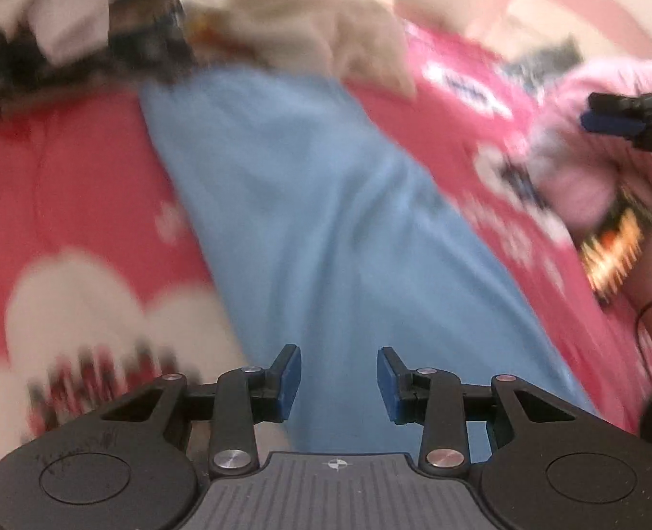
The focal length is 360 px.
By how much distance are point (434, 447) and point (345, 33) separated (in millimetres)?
552

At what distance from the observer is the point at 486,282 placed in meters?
0.271

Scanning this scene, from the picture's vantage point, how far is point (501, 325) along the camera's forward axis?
0.251 metres

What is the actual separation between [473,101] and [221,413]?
2.552ft

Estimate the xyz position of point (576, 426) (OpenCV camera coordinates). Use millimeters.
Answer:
(56, 36, 59)

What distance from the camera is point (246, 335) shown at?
19.4cm

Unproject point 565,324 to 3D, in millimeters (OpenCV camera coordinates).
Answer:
(232, 58, 287)

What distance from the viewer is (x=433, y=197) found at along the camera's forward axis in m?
0.325

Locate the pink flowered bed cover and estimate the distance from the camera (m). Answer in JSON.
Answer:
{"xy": [64, 185], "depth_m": 0.216}

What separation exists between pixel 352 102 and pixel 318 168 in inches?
6.22

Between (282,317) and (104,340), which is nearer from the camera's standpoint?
(104,340)

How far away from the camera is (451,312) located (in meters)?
0.245

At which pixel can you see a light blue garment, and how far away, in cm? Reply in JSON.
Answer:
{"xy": [319, 223], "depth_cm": 25.8}

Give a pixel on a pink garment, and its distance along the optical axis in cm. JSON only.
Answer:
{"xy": [630, 181], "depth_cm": 34.8}

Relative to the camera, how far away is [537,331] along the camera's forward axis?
9.98 inches

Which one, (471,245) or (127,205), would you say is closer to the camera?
(127,205)

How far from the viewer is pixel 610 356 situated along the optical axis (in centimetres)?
28.4

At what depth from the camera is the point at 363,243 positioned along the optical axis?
0.259m

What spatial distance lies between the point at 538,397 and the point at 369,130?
345 mm

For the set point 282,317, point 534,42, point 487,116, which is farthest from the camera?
point 534,42
